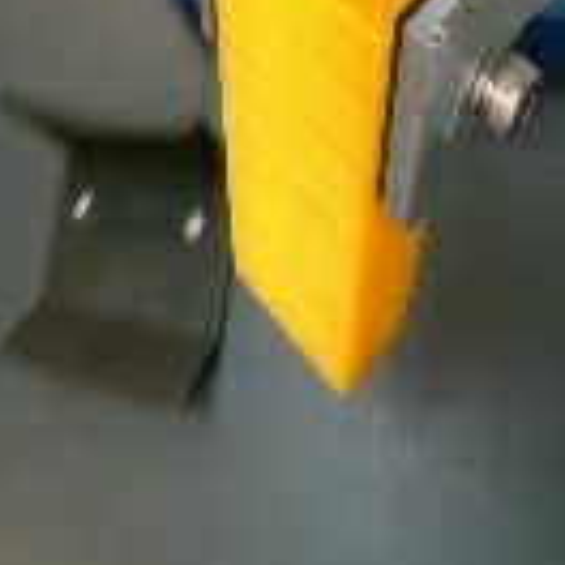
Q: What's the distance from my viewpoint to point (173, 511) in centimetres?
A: 38.0 cm
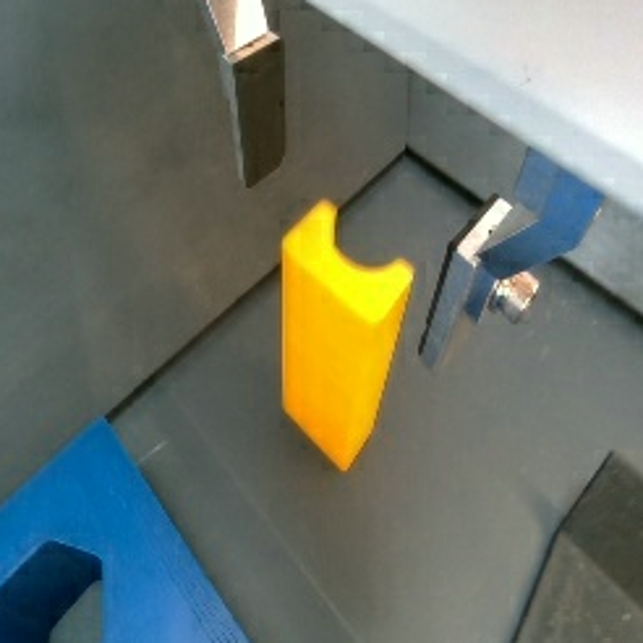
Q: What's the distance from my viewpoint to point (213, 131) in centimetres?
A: 25.6 cm
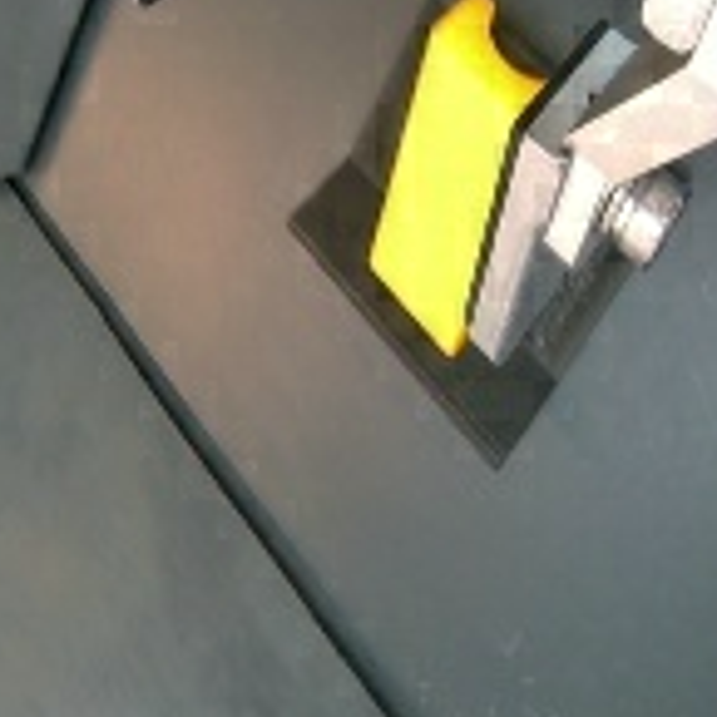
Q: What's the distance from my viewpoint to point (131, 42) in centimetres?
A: 40.8 cm
